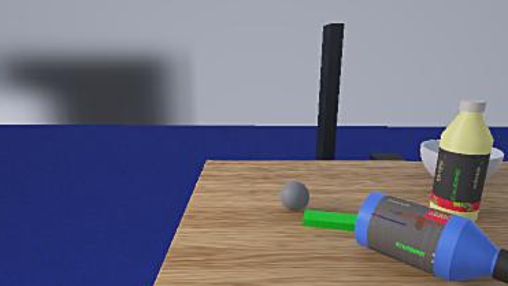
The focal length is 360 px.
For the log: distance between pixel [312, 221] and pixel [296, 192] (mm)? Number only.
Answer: 49
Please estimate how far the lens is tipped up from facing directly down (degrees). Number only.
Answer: 75
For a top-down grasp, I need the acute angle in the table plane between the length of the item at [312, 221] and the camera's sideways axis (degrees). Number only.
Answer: 13
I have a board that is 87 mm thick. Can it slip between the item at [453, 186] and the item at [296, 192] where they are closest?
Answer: yes
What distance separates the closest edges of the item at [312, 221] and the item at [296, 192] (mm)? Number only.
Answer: 7
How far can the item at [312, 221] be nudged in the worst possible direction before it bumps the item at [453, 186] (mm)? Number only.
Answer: 109
